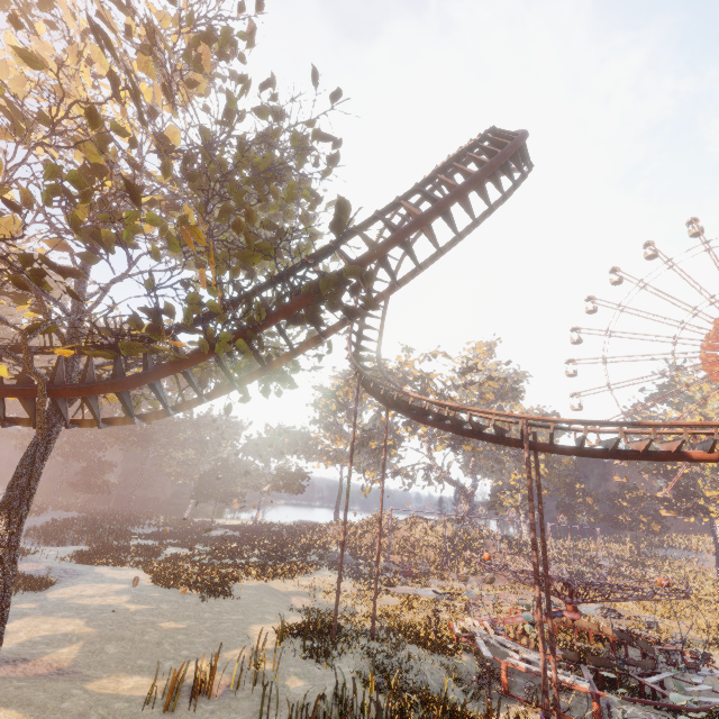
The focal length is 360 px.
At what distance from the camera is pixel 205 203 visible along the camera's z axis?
9.66 meters

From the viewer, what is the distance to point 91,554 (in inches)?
1023

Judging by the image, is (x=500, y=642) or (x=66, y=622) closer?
(x=66, y=622)

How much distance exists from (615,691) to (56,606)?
78.0 feet

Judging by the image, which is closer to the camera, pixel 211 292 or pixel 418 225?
pixel 211 292

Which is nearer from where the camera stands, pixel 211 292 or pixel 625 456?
pixel 211 292

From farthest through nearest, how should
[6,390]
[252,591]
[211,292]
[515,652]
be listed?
[252,591] > [515,652] > [6,390] > [211,292]

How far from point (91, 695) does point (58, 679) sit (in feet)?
4.67

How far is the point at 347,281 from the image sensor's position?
8.91 metres

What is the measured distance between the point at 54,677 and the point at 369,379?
15424 millimetres

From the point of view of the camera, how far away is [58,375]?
970cm

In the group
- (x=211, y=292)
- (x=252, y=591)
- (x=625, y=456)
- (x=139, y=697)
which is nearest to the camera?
(x=211, y=292)

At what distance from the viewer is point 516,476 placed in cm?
7200

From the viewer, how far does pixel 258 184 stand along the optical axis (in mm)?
9141

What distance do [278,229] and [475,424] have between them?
1018cm

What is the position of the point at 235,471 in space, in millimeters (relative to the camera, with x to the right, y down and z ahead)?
(-18021, 16227, 52188)

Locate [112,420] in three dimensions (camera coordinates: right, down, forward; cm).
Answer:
(-700, 174, 1020)

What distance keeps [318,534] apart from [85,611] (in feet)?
134

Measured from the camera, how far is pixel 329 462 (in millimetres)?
71188

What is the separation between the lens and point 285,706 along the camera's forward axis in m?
10.3

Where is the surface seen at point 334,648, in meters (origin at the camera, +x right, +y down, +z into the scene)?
(-1.00, 11.42, 14.20)

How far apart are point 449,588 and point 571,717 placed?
1789cm

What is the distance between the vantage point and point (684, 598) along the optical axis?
1530cm
